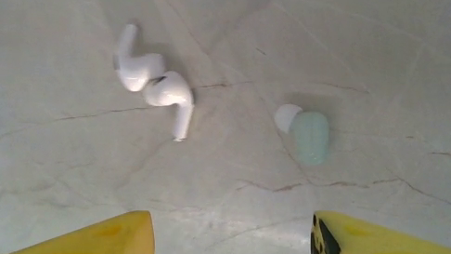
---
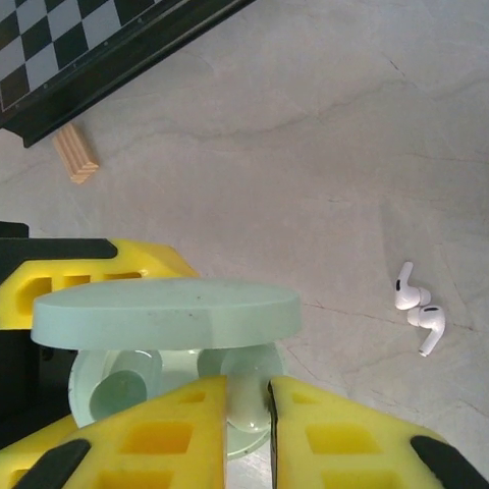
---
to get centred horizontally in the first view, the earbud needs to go right.
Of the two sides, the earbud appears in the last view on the right.
